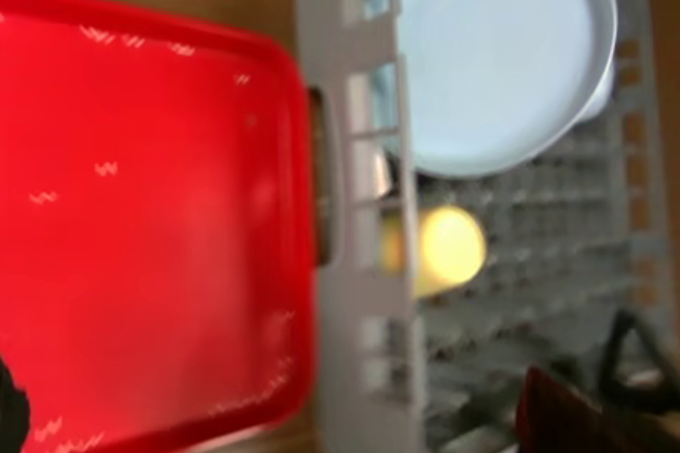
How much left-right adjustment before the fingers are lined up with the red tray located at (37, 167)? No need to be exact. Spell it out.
left one hundred forty-four millimetres
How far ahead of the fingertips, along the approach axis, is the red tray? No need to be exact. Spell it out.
two hundred twenty-two millimetres
